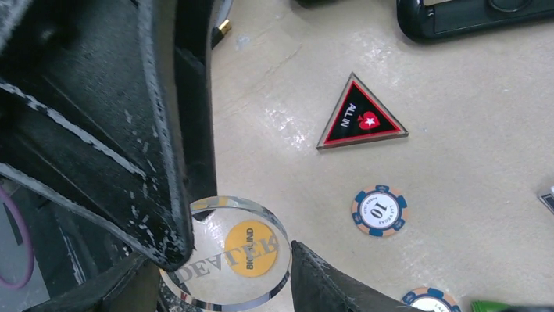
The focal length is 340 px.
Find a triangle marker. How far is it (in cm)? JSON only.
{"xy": [362, 123], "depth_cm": 27.3}
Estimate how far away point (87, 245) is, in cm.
36.6
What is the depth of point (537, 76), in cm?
23.8
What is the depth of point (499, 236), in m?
0.23
